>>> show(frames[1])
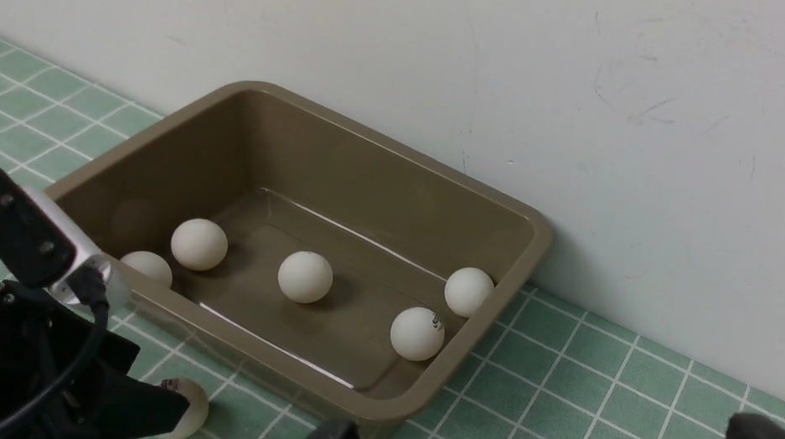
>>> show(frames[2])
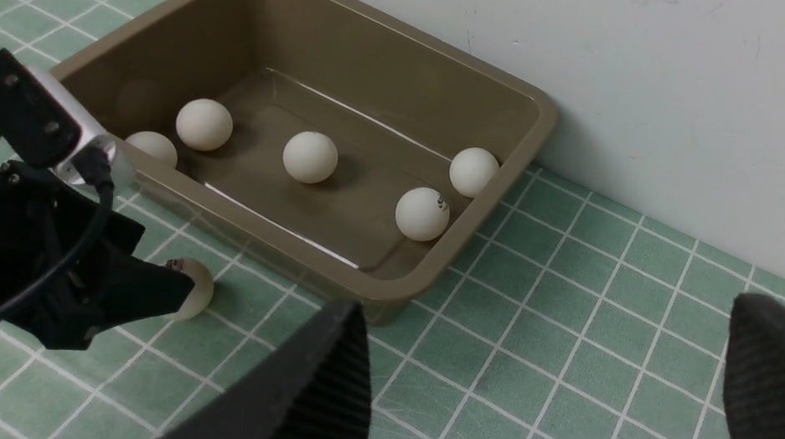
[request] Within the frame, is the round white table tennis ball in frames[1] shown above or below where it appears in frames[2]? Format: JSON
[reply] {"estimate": "below"}
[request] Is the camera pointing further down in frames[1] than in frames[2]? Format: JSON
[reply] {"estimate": "no"}
